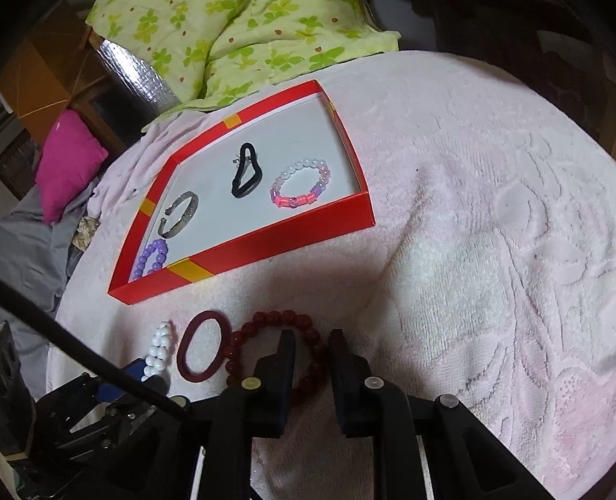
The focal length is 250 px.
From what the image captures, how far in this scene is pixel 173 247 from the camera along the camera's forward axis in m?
0.224

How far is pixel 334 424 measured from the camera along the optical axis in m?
0.096

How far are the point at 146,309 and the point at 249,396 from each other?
191mm

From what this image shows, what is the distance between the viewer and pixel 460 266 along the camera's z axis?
0.385 ft

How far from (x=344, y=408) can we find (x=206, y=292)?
14.3 cm

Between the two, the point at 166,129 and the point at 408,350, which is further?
the point at 166,129

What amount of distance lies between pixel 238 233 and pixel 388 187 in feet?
0.400

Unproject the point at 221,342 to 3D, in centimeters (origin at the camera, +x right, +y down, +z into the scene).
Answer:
(-5.7, 5.9, 14.6)

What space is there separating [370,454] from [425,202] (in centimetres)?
15.2

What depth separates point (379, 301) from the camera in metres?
0.123

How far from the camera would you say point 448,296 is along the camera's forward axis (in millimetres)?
111

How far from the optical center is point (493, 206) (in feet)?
0.425

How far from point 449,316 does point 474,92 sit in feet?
0.986

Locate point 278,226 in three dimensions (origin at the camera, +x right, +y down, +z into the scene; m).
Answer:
(-0.017, -0.014, 0.144)

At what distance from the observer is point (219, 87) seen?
2.025 ft

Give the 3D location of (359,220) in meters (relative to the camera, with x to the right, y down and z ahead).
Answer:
(0.032, -0.018, 0.148)

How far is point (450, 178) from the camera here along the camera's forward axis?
0.156 metres

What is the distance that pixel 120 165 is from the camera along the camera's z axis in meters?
0.533

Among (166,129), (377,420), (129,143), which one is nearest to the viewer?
(377,420)

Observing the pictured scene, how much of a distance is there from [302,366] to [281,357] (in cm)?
3.1

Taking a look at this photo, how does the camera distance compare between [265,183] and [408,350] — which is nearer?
[408,350]

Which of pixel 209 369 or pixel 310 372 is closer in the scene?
pixel 310 372

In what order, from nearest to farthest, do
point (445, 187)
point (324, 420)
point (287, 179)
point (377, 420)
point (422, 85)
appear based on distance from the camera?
point (377, 420)
point (324, 420)
point (445, 187)
point (287, 179)
point (422, 85)
